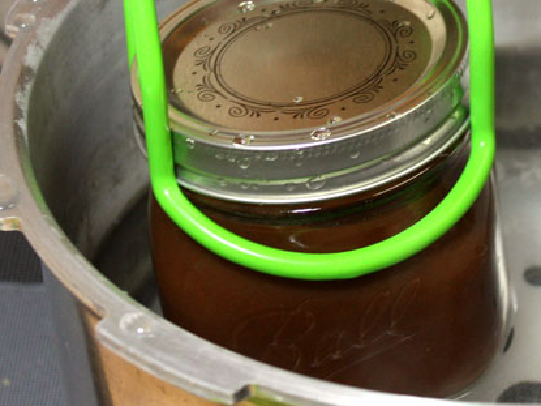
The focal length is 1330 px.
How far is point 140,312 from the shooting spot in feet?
1.11

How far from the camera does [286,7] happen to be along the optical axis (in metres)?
0.44

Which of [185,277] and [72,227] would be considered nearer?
[185,277]

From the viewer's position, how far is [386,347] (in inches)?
16.2

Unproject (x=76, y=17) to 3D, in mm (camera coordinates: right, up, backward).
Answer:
(-67, 64, -466)

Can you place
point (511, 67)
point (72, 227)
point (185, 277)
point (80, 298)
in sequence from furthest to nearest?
point (511, 67) > point (72, 227) > point (185, 277) > point (80, 298)

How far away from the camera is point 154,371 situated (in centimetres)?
33

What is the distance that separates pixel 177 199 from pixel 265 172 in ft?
0.10

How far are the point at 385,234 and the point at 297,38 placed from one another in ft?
0.23

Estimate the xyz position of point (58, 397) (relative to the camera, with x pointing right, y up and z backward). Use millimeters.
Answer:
(-96, -88, -624)

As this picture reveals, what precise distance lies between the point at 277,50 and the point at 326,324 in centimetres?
9

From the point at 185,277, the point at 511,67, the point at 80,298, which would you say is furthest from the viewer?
the point at 511,67

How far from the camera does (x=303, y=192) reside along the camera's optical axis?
1.26 feet

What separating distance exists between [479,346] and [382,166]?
92 millimetres

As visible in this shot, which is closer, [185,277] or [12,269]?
[185,277]

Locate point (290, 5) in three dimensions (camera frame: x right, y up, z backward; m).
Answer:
(0.01, 0.07, -0.44)

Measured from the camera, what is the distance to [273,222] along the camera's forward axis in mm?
395

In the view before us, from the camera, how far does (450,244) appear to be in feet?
1.33

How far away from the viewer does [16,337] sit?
25.8 inches

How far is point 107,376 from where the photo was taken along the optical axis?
37 centimetres

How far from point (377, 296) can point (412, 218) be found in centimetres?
3

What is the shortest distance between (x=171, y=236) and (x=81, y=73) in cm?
10

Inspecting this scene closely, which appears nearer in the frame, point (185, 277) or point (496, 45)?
point (185, 277)
